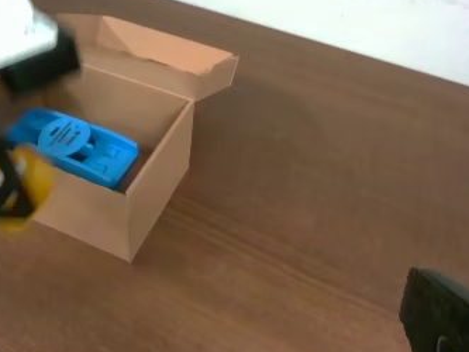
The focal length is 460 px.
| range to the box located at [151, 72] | 0.514m |
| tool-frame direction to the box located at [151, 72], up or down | down |
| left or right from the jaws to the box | left |
